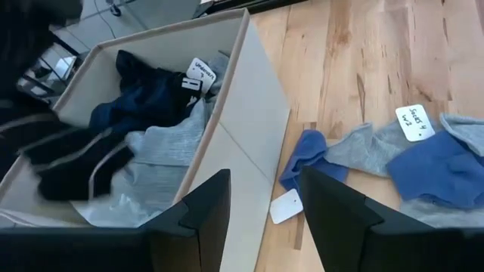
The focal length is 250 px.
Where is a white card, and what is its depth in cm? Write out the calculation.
Pixel: (199, 72)
Edges: (190, 64), (211, 85)
Apparent size = sqrt((211 - 190)**2 + (85 - 64)**2) = 30 px
True size ~ 4.4 cm
Depth = focal length * true size / apparent size = 250 * 4.4 / 30 = 36.7 cm
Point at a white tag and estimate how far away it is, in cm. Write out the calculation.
Pixel: (414, 121)
Edges: (401, 128), (428, 116)
Apparent size = sqrt((428 - 401)**2 + (128 - 116)**2) = 30 px
True size ~ 3.7 cm
Depth = focal length * true size / apparent size = 250 * 3.7 / 30 = 30.8 cm
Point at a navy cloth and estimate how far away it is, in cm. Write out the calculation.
Pixel: (310, 149)
Edges: (291, 154), (344, 181)
Apparent size = sqrt((344 - 291)**2 + (181 - 154)**2) = 59 px
True size ~ 8.1 cm
Depth = focal length * true size / apparent size = 250 * 8.1 / 59 = 34.3 cm
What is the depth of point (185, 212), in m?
0.066
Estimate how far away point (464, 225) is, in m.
0.261
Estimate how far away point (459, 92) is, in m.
0.331
